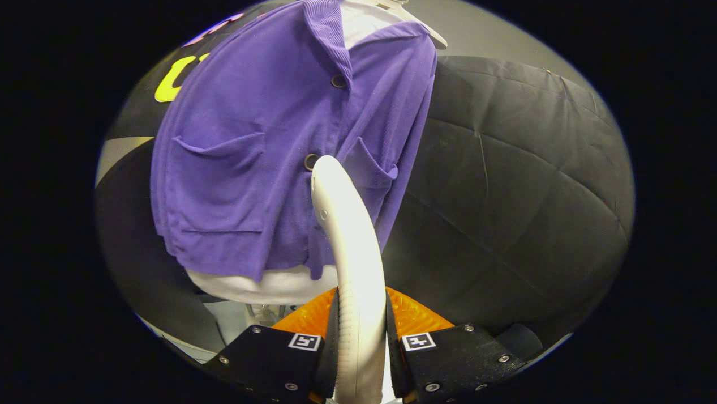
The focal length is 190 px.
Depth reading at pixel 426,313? approx. 8.7 cm
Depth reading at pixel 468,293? approx. 45.4 cm
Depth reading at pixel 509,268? approx. 36.9 cm
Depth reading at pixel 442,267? approx. 55.6 cm
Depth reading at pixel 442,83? approx. 60.8 cm
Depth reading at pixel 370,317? approx. 8.9 cm
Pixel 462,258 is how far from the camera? approx. 50.6 cm
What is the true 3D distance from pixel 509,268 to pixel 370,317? approx. 52.9 cm
